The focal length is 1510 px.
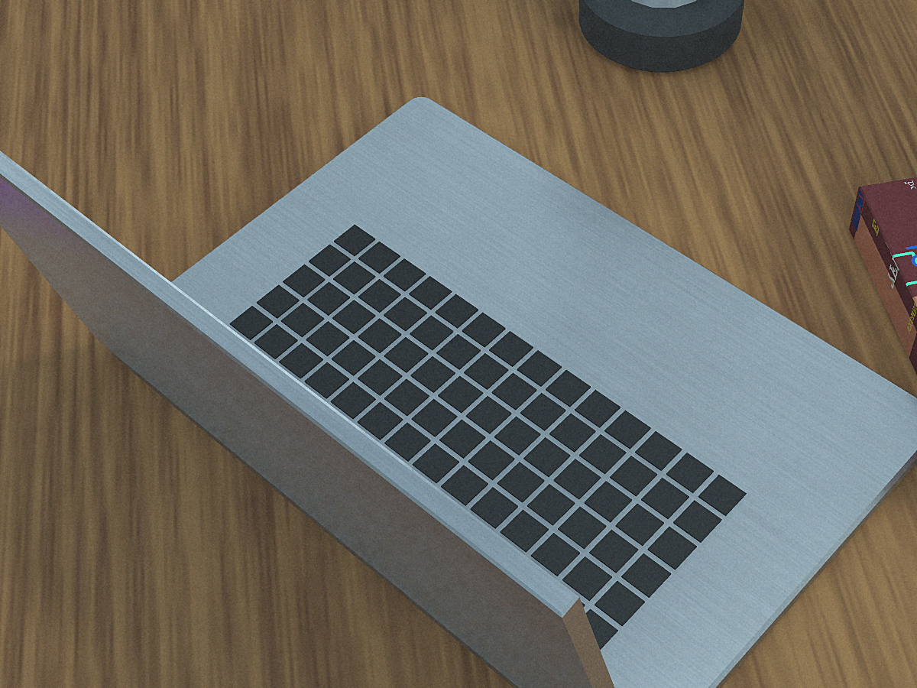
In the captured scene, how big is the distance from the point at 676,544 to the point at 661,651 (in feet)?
0.18

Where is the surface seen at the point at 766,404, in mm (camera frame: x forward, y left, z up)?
(740, -151, -30)

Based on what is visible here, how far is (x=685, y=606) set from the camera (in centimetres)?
67.4

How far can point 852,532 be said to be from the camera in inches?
27.44

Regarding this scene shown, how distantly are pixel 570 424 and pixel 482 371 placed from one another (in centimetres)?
5.5

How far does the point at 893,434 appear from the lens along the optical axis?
726 millimetres

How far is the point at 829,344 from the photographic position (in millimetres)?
761

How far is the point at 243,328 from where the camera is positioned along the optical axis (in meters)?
0.78

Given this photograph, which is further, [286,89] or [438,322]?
[286,89]

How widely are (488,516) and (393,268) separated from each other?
0.16 m

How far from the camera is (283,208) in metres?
0.84

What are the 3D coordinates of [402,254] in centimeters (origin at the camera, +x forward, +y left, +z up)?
(81.2, 3.0, 4.8)

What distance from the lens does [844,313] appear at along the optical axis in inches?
31.01

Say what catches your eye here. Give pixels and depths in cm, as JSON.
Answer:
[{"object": "laptop", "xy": [505, 402], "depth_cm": 74.7}]

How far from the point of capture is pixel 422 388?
755mm

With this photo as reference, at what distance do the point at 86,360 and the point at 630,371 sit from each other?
0.28 meters

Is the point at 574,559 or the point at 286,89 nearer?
the point at 574,559

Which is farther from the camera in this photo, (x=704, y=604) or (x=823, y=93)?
(x=823, y=93)
